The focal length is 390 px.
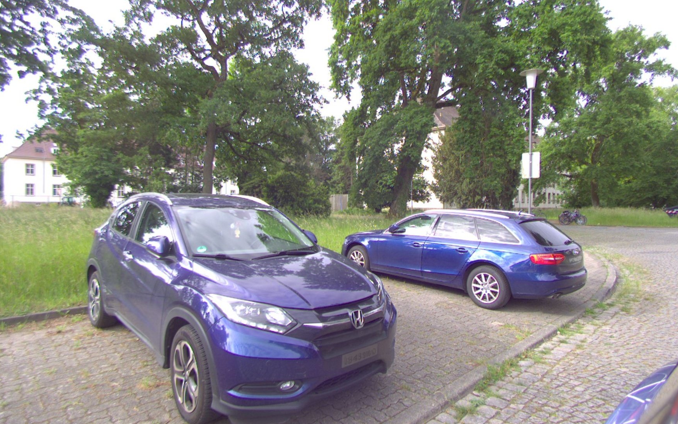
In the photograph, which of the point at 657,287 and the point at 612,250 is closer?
the point at 657,287

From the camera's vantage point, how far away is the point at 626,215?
30.4 metres

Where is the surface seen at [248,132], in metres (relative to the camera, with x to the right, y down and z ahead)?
(-6.20, -5.23, 26.34)

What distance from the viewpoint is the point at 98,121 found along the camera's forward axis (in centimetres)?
4104

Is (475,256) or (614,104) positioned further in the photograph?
(614,104)

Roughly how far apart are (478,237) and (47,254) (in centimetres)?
672

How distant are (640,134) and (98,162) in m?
58.6

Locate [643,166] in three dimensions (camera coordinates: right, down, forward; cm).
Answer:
(3655, -526, 4725)

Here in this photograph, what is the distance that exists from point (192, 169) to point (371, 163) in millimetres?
27365

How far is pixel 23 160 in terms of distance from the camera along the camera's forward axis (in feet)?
240

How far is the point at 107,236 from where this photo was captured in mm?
4401

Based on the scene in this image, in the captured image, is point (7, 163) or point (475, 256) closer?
point (475, 256)

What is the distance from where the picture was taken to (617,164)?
45814 mm

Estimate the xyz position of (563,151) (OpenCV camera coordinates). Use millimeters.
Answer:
(28339, -7409, 49504)

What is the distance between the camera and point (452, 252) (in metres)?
6.37

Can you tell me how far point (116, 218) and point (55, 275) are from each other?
2094mm

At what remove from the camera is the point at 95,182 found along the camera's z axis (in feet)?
135

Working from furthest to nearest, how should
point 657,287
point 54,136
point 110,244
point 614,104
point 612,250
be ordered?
point 614,104 → point 54,136 → point 612,250 → point 657,287 → point 110,244

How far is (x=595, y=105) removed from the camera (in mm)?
51015

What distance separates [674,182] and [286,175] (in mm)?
58793

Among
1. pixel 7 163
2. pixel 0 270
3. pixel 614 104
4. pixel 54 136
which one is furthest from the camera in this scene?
pixel 7 163

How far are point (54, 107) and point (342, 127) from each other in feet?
110

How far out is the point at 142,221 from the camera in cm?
384
